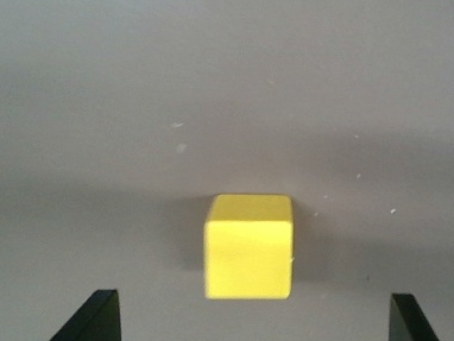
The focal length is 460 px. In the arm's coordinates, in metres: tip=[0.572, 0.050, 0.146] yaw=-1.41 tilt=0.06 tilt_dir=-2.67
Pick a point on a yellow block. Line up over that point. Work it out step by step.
Yellow block: at (247, 227)
Where the gripper would land: (266, 190)
Gap right in the picture ≈ -0.010 m
Gap up in the picture ≈ -0.008 m
Picture right, in the arm's axes = (cos(yaw), sin(yaw)) = (cos(-1.41), sin(-1.41)) = (0.160, -0.987)
Picture up, in the arm's axes = (-sin(yaw), cos(yaw)) = (0.987, 0.160)
Move = gap right × picture right + gap up × picture up = -0.010 × (0.160, -0.987) + (-0.008) × (0.987, 0.160) = (-0.009, 0.009) m
Target = tip + move = (0.572, 0.050) + (-0.009, 0.009) = (0.563, 0.059) m
Length of the move = √((-0.009)² + 0.009²) = 0.013 m
Lined up to begin with (within 0.02 m)? 0.013 < 0.02, so yes
